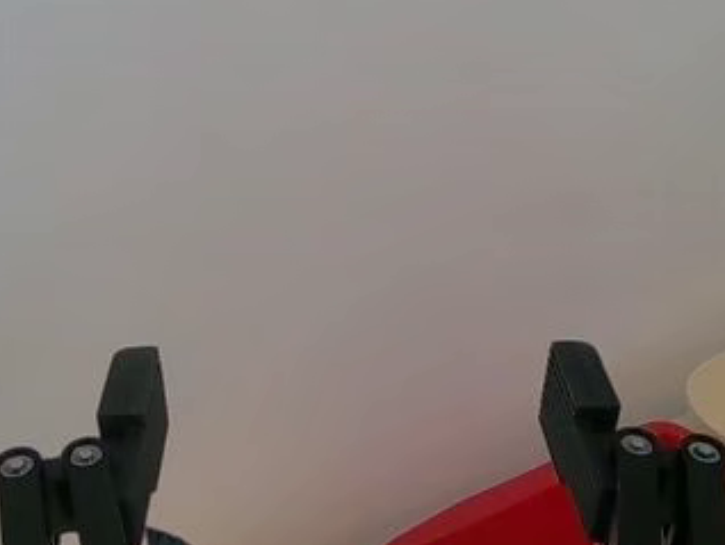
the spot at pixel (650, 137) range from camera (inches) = 20
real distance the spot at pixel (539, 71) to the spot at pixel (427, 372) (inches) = 6
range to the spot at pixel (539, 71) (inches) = 18
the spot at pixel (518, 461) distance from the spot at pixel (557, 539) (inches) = 4
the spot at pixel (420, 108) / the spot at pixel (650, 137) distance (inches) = 6
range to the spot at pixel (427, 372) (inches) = 19
